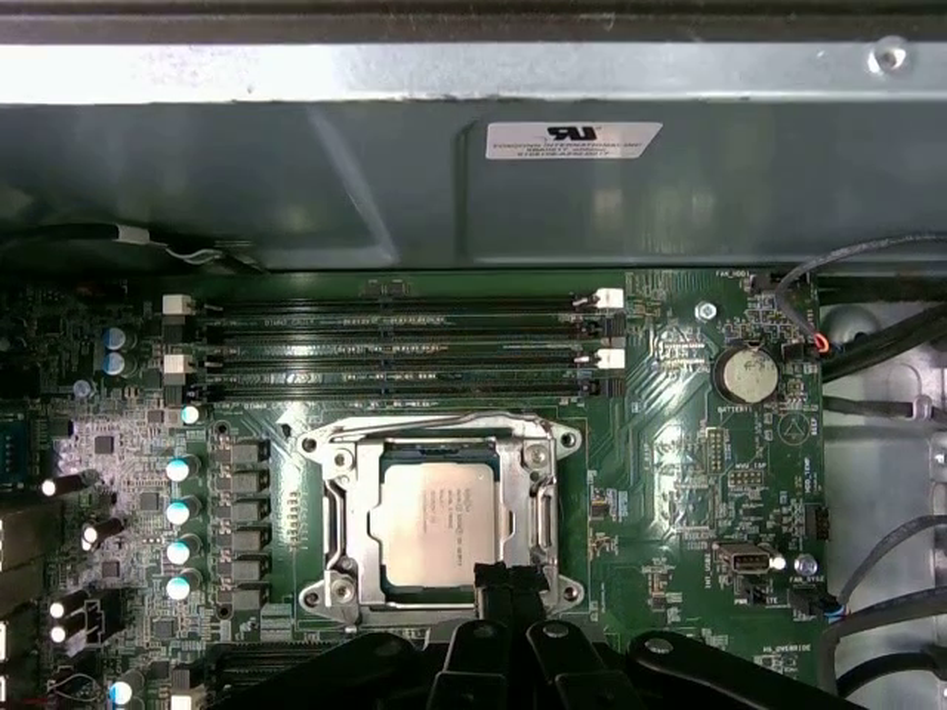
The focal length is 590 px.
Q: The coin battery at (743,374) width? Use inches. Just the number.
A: 0.9
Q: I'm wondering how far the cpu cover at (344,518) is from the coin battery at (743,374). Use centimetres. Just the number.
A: 15.2
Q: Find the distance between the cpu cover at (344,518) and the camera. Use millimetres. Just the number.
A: 207
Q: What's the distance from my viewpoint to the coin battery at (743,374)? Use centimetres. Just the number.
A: 21.1
